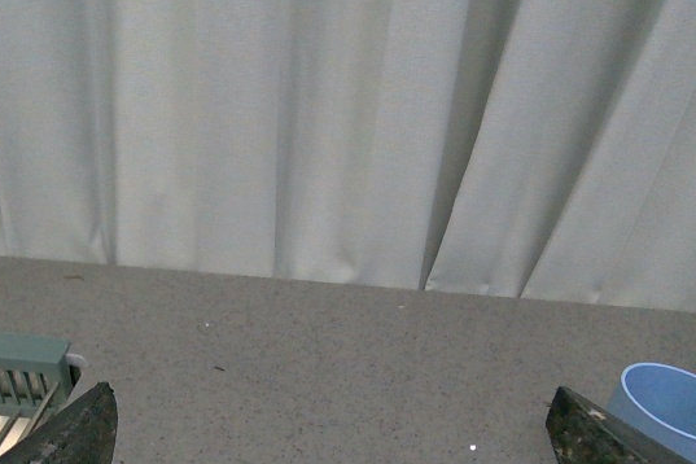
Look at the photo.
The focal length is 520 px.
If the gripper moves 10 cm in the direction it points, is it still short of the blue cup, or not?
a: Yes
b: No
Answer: a: Yes
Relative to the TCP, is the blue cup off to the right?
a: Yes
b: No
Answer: a: Yes
